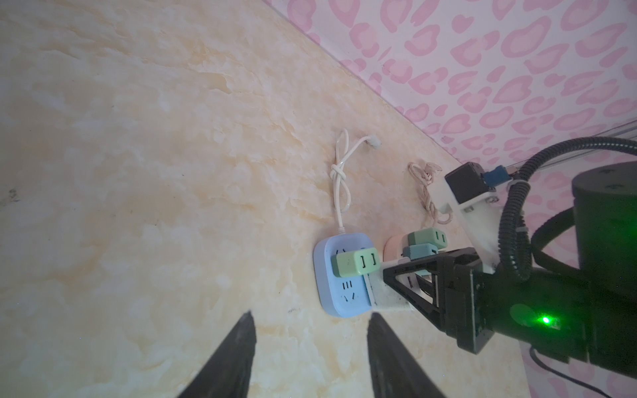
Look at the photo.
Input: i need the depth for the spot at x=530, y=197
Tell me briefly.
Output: The depth of the spot at x=530, y=197 is 0.695 metres.
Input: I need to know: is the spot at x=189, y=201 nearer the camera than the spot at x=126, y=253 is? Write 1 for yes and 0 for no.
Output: 0
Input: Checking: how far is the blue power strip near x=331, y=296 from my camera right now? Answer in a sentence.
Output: Looking through the camera, the blue power strip near x=331, y=296 is about 0.270 metres away.
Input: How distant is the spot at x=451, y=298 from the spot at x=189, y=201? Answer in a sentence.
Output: Taking depth into account, the spot at x=189, y=201 and the spot at x=451, y=298 are 0.270 metres apart.
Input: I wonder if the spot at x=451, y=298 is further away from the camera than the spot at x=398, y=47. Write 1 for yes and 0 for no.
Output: 0
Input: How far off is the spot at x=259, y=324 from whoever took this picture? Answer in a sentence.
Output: Along the camera's viewing axis, the spot at x=259, y=324 is 0.246 metres out.
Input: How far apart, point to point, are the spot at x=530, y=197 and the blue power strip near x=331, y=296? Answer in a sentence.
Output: Measured in 3D, the distance from the spot at x=530, y=197 to the blue power strip near x=331, y=296 is 0.799 metres.
